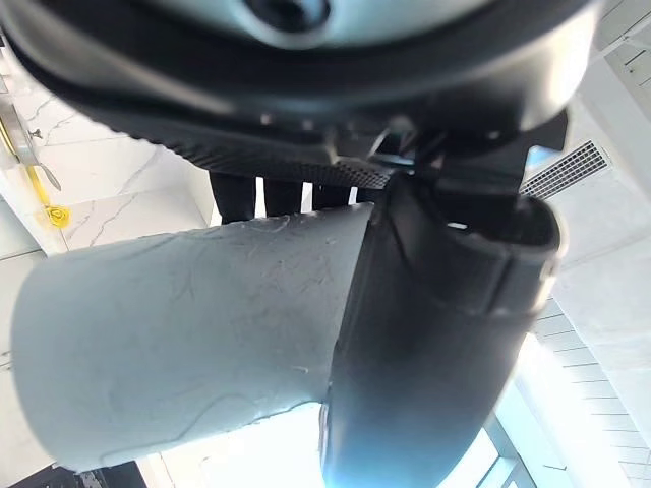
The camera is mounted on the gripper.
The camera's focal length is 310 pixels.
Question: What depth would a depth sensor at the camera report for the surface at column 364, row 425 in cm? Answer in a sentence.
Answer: Seen from the camera, the surface at column 364, row 425 lies at a depth of 7.0 cm.

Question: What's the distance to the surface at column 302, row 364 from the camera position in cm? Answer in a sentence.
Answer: The distance from the camera to the surface at column 302, row 364 comes out to 9.0 cm.

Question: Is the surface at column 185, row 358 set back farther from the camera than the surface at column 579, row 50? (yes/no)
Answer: Yes

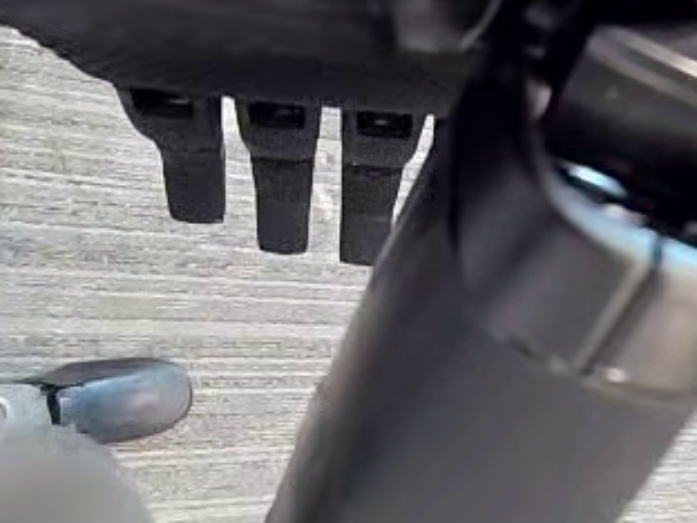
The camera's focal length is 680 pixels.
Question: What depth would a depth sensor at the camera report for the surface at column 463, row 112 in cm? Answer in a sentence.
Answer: Seen from the camera, the surface at column 463, row 112 lies at a depth of 6.1 cm.

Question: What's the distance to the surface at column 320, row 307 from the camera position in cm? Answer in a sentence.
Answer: The distance from the camera to the surface at column 320, row 307 comes out to 69.6 cm.

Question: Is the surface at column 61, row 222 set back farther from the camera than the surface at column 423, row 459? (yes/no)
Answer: Yes

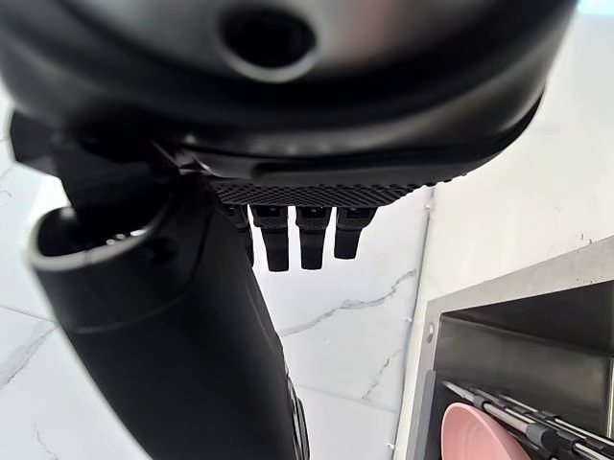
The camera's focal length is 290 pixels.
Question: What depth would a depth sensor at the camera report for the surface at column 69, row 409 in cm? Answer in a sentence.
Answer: Seen from the camera, the surface at column 69, row 409 lies at a depth of 42.2 cm.

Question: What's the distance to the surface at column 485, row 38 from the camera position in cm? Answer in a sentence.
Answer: The distance from the camera to the surface at column 485, row 38 comes out to 4.1 cm.

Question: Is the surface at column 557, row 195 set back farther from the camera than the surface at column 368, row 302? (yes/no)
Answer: No

